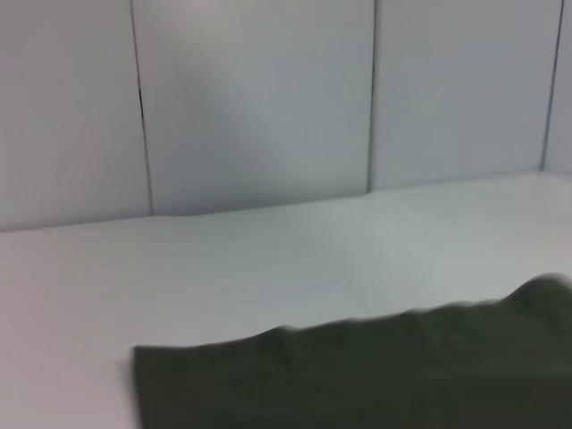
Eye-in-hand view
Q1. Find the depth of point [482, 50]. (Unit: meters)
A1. roughly 1.001 meters

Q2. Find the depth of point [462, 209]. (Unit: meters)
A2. roughly 0.895 meters

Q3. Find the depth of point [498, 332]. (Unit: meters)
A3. roughly 0.509 meters

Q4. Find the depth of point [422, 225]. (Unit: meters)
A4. roughly 0.820 meters

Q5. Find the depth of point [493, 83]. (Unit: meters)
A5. roughly 1.031 meters

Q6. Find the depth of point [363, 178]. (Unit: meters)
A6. roughly 0.993 meters

